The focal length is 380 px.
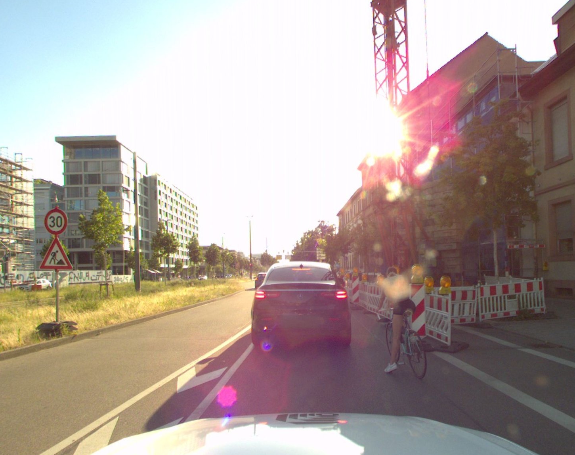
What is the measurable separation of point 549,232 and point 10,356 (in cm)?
1723

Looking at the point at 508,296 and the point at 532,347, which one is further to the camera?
the point at 508,296

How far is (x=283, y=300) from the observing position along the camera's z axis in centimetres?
708

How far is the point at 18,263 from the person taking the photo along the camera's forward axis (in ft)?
253

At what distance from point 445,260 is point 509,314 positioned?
242 inches

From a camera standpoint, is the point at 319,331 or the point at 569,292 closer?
the point at 319,331

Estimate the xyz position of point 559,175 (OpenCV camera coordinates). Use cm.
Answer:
(1019, -187, 1426)

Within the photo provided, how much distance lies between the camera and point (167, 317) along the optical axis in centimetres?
1264

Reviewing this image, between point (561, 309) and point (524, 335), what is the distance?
4.00 metres

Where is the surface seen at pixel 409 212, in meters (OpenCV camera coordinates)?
(4.92, -0.55, 15.35)

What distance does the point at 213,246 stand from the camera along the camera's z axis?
168 feet

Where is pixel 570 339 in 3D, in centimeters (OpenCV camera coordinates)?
(582, 228, 748)

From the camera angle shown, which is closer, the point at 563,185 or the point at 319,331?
the point at 319,331

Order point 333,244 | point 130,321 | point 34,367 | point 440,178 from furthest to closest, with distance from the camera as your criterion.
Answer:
point 333,244 > point 440,178 > point 130,321 > point 34,367

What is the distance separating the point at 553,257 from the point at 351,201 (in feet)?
149

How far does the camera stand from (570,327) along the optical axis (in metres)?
8.64

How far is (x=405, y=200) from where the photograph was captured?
48.6 ft

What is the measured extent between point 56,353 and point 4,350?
0.83 metres

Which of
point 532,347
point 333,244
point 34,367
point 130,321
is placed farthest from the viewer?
point 333,244

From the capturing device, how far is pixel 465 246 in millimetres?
18178

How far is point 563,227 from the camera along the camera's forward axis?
1415cm

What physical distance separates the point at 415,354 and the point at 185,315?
9838 millimetres

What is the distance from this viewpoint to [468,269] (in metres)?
17.8
